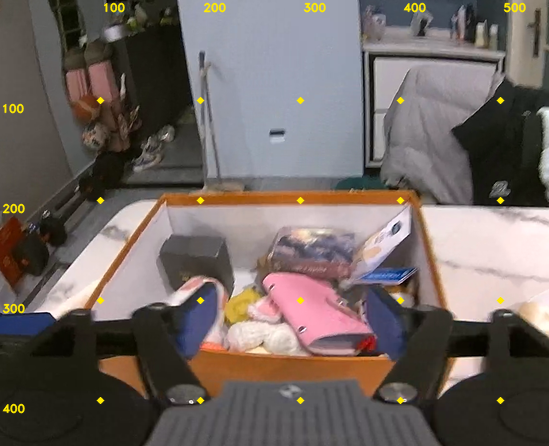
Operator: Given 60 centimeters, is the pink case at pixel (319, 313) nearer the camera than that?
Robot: yes
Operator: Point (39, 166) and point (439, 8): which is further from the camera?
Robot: point (39, 166)
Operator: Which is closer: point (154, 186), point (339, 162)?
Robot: point (339, 162)
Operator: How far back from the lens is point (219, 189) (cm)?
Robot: 199 centimeters
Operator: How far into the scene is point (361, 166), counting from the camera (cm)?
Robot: 198 centimeters
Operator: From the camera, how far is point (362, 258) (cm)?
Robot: 38 centimeters
